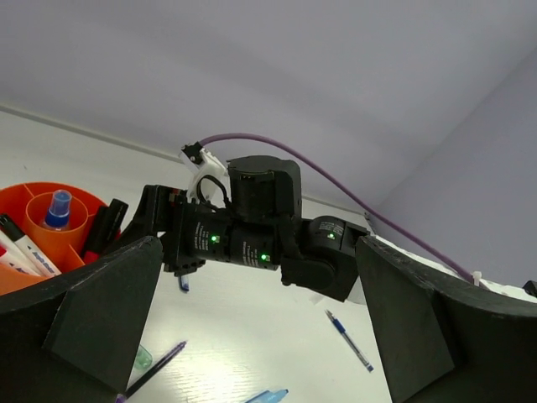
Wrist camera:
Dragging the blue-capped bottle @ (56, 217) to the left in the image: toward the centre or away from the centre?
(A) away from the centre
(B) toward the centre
A

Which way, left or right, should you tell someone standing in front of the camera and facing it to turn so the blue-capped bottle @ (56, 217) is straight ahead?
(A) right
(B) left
A

